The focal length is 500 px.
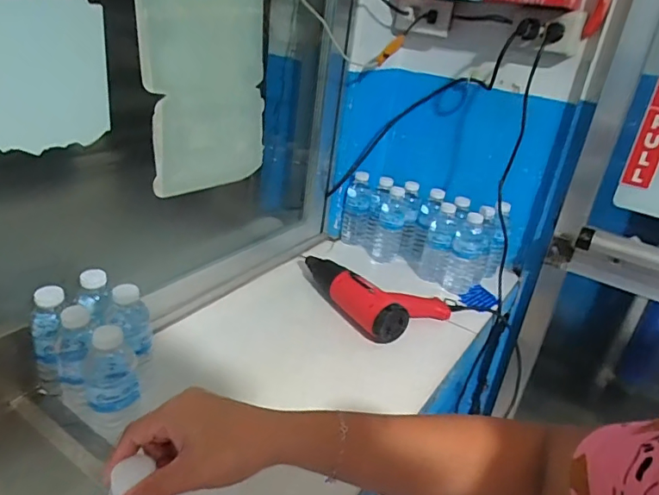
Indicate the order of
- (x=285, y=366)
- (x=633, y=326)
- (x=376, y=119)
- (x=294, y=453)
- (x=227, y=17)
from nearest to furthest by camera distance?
1. (x=294, y=453)
2. (x=227, y=17)
3. (x=285, y=366)
4. (x=376, y=119)
5. (x=633, y=326)

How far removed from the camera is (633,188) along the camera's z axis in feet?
3.053

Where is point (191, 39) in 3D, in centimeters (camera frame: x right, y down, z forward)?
(-19.5, -29.4, 70.2)

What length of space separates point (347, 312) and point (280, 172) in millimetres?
467

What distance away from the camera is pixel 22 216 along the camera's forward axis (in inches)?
33.88

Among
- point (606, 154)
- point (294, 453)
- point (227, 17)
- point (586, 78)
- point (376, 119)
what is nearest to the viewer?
point (294, 453)

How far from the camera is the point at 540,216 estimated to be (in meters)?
1.126

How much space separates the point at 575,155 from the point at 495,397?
0.636m

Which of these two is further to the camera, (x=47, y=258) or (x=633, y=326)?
(x=633, y=326)

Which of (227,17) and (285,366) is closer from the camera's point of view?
(227,17)

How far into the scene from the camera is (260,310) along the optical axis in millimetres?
903

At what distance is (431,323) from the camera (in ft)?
3.061

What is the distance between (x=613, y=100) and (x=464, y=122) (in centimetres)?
29.3

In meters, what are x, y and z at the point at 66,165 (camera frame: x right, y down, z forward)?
(-0.453, -0.142, 0.856)

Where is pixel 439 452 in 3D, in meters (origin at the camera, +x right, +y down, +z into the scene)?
(0.083, 0.154, 0.375)

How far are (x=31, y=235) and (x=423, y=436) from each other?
0.794 metres

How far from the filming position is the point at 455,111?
1093mm

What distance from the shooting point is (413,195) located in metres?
1.106

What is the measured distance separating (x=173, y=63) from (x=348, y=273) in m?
0.461

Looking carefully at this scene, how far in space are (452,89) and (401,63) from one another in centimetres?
17.7

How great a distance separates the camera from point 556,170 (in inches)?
41.71

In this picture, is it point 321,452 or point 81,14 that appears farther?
point 81,14

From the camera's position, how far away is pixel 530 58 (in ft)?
3.326
